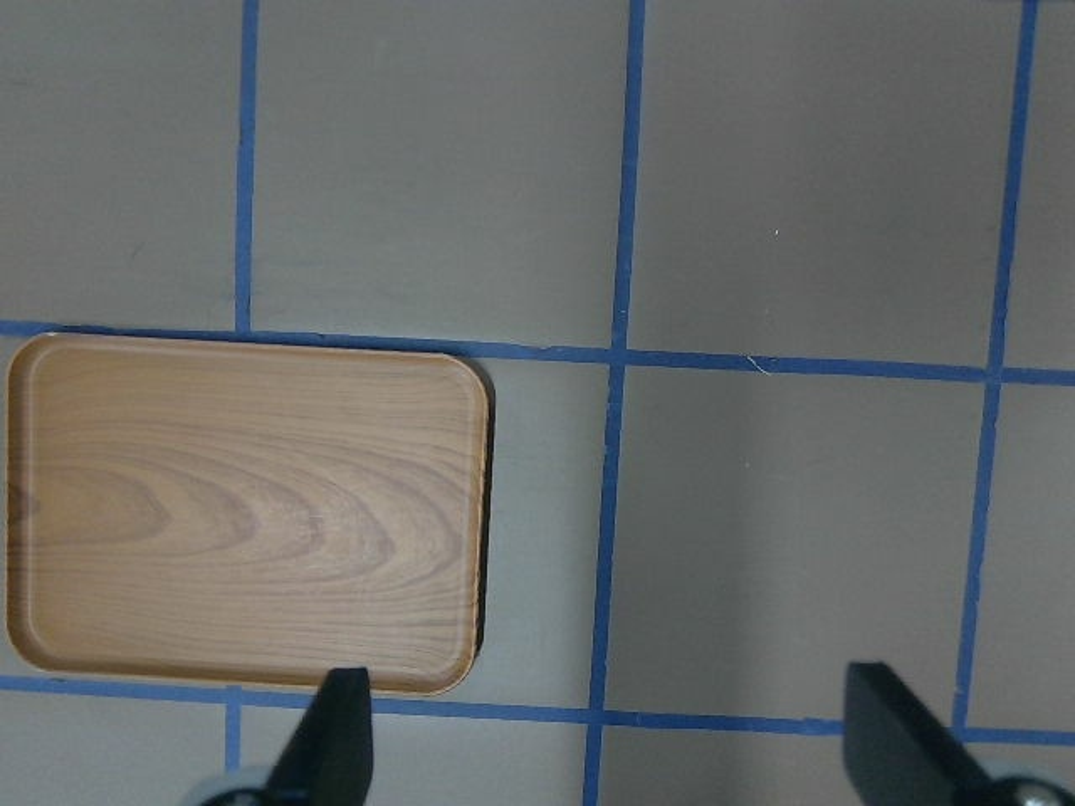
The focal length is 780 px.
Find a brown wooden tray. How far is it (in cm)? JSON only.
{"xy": [241, 512], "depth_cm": 51.2}
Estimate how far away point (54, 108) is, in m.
0.49
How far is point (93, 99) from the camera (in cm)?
49.5
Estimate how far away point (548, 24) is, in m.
0.49
